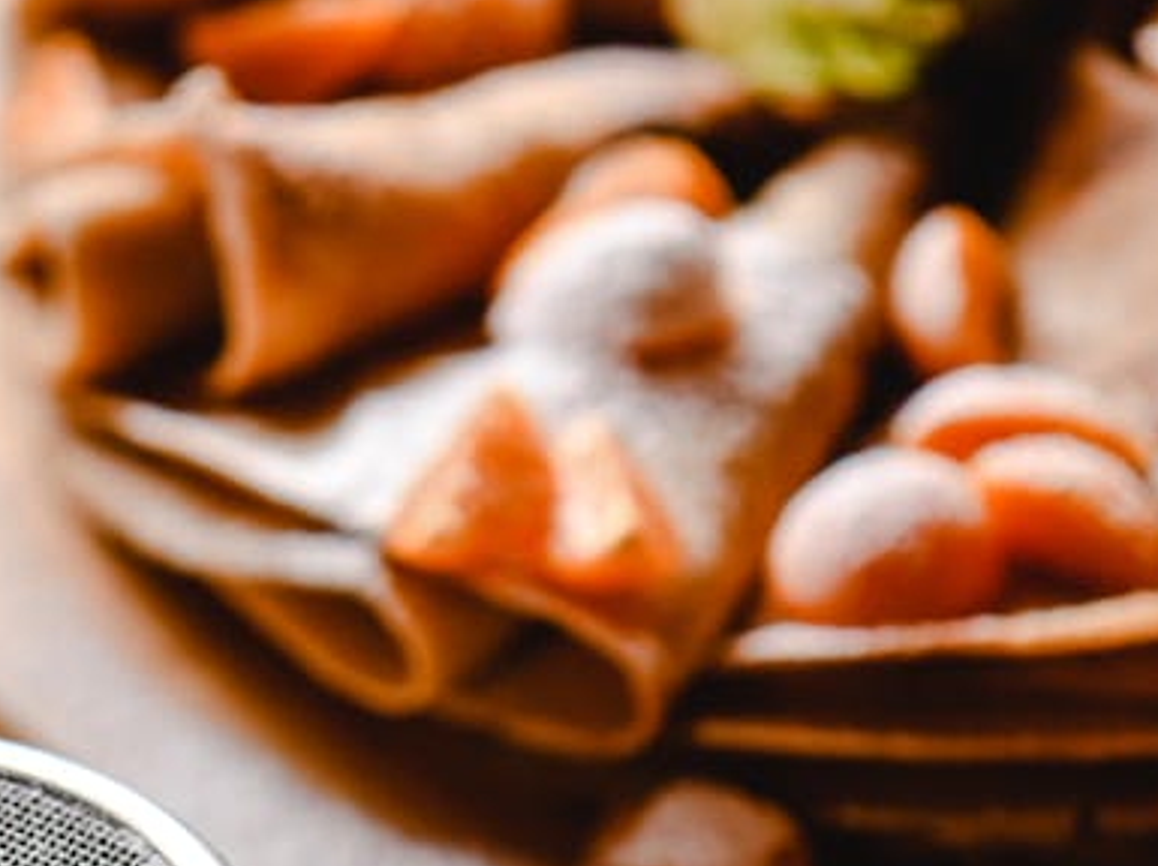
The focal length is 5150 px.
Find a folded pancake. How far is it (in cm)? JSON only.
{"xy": [566, 374], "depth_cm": 77.5}
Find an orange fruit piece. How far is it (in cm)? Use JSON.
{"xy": [1009, 413], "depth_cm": 76.2}
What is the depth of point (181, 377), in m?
0.827
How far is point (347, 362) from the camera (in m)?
0.818
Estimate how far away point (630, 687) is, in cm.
75.7
